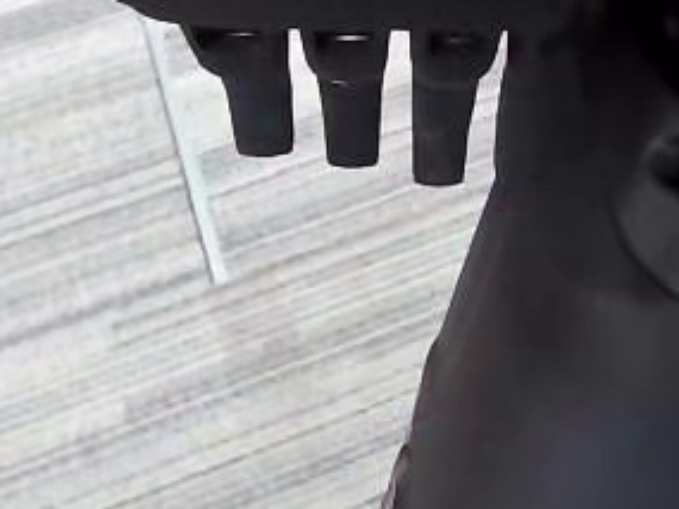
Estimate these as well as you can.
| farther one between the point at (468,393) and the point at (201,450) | the point at (201,450) |
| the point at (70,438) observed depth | 62.6 centimetres |
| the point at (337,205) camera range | 63.9 centimetres |
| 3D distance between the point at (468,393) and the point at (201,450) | 54.9 centimetres |
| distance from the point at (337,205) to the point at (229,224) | 9.4 centimetres |
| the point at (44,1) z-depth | 72.5 centimetres |
